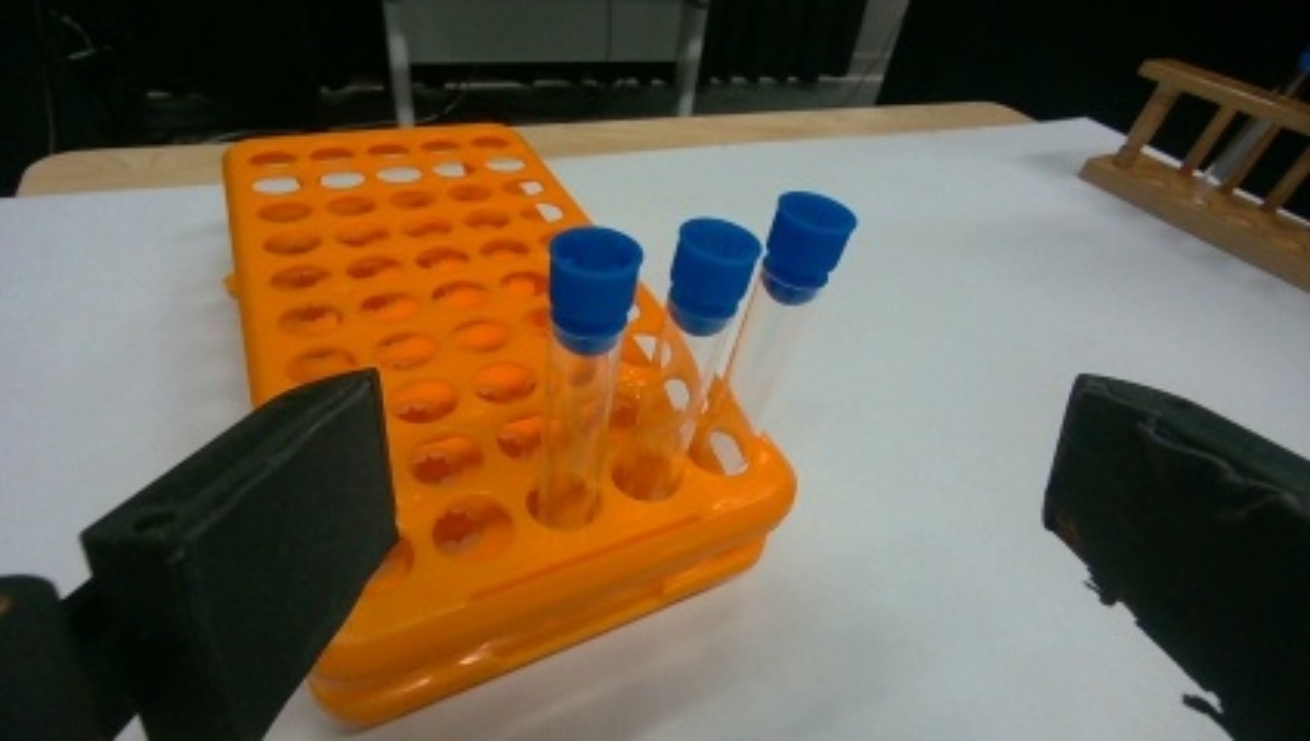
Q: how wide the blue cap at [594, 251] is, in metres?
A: 0.014 m
